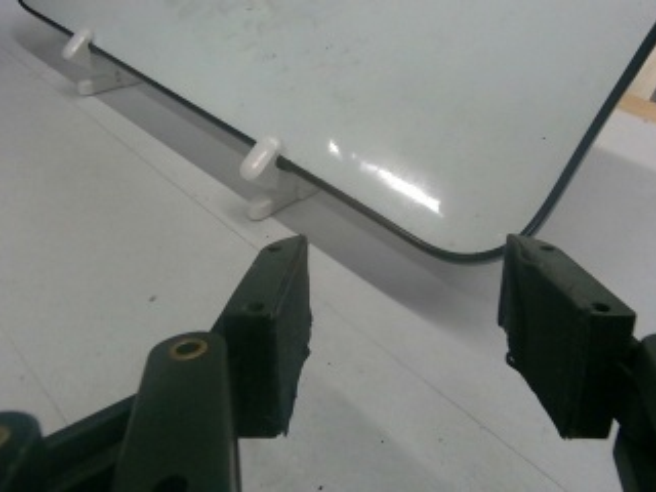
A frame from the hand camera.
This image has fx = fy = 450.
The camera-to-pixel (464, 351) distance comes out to 17.0 cm.
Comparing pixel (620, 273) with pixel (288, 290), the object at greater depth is pixel (620, 273).
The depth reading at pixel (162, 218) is 21.9 cm.
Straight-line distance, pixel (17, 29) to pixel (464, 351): 41.3 cm.
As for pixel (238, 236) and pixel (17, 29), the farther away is pixel (17, 29).
